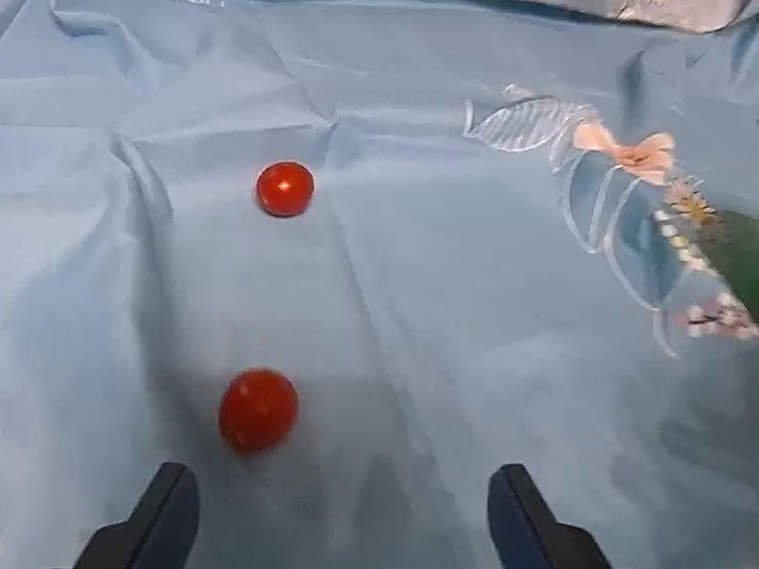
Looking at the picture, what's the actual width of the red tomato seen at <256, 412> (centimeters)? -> 2.6
